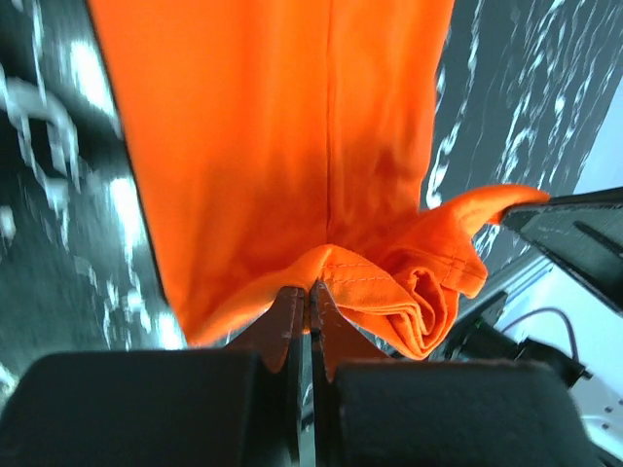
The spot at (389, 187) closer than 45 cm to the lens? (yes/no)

Yes.

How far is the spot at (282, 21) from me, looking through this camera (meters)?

Maybe 0.178 m.

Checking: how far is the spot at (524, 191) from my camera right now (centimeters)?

20.5 cm or so.

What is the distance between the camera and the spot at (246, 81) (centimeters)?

The depth is 18.0 cm.

